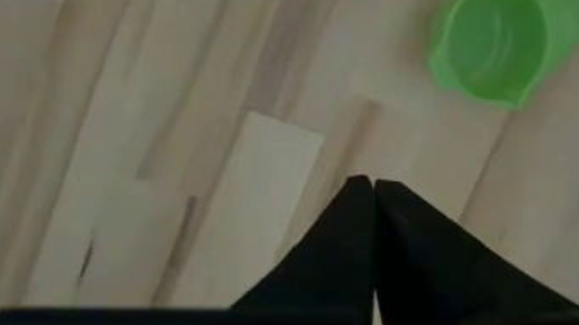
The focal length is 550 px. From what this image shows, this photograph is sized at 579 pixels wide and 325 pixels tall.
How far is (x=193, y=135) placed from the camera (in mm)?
277

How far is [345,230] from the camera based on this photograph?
81 mm

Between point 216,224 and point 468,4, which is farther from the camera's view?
point 216,224

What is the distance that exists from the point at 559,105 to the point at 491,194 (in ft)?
0.208

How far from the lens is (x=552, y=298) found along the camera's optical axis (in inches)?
2.41

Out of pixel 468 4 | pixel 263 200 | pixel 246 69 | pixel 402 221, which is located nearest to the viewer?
pixel 402 221

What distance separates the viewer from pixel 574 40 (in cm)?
26.2

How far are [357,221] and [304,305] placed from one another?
25 millimetres

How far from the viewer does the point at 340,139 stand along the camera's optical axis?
0.946ft

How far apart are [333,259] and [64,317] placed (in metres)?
0.040

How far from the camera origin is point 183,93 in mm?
269

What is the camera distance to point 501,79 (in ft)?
0.881

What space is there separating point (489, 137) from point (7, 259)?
255 millimetres

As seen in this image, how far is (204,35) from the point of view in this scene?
0.860 ft

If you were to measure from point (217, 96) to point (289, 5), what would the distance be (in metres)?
0.056

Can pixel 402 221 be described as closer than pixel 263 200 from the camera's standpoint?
Yes

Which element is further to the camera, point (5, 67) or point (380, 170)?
point (380, 170)

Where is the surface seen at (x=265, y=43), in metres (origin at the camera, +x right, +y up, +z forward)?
(-0.011, 0.058, 0.268)

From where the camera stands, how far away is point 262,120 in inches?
10.99

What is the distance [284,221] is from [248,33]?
0.100m

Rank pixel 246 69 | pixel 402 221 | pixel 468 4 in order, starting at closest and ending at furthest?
pixel 402 221, pixel 468 4, pixel 246 69

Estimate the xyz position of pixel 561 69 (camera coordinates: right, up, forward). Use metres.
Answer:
(0.152, 0.052, 0.294)

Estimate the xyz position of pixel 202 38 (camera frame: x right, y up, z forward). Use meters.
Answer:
(-0.041, 0.059, 0.262)
